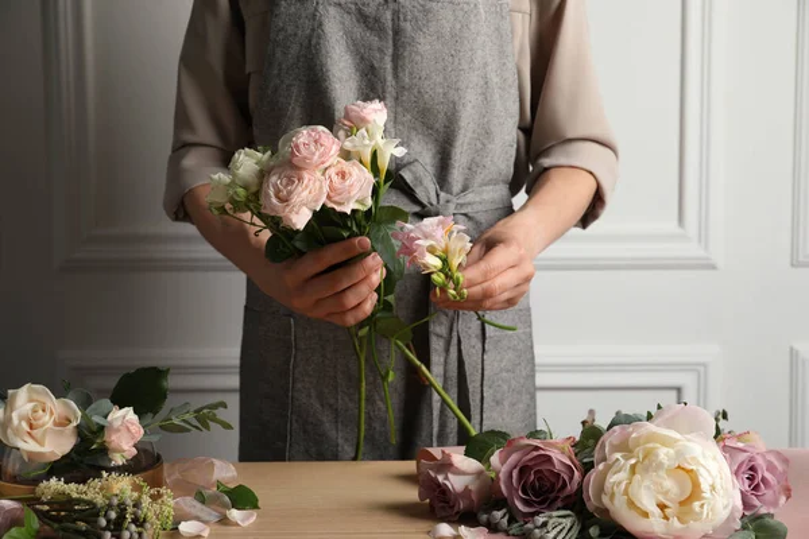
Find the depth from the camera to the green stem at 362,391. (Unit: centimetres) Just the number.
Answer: 168.3
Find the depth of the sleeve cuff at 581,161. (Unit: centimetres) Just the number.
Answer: 195.3
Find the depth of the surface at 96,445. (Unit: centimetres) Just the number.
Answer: 146.4
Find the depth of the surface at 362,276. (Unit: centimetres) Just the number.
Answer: 162.3
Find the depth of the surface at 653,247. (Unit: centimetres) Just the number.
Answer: 263.2
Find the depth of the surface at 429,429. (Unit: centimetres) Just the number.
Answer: 191.3
